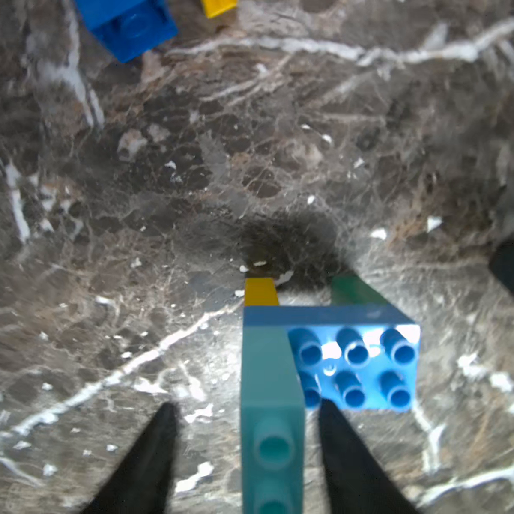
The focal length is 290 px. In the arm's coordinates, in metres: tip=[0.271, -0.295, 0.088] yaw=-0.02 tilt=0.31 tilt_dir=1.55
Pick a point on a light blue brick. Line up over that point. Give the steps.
Light blue brick: pixel (355, 365)
Spot straight below the gripper: (243, 412)
Error right in the image: about 0.040 m
Error up in the image: about 0.011 m
Image right, in the arm's axes = (cos(yaw), sin(yaw)) = (cos(-0.02), sin(-0.02)) = (1.000, -0.020)
Image up, in the arm's axes = (-sin(yaw), cos(yaw)) = (0.020, 1.000)
Move = error right * image right + error up * image up = 0.040 * (1.000, -0.020) + 0.011 * (0.020, 1.000) = (0.040, 0.010) m
Goal = tip + move = (0.271, -0.295) + (0.040, 0.010) = (0.311, -0.285) m
Distance to move = sqrt(0.040^2 + 0.010^2) = 0.041 m
Lined up already (within 0.02 m)? 0.041 >= 0.02, so no
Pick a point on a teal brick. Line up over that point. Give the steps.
Teal brick: pixel (270, 400)
Spot straight below the gripper: (243, 412)
Error right in the image: about 0.007 m
Error up in the image: about 0.021 m
Image right, in the arm's axes = (cos(yaw), sin(yaw)) = (cos(-0.02), sin(-0.02)) = (1.000, -0.020)
Image up, in the arm's axes = (-sin(yaw), cos(yaw)) = (0.020, 1.000)
Move = error right * image right + error up * image up = 0.007 * (1.000, -0.020) + 0.021 * (0.020, 1.000) = (0.007, 0.021) m
Goal = tip + move = (0.271, -0.295) + (0.007, 0.021) = (0.278, -0.274) m
Distance to move = sqrt(0.007^2 + 0.021^2) = 0.022 m
Lined up already (within 0.02 m)? 0.022 >= 0.02, so no
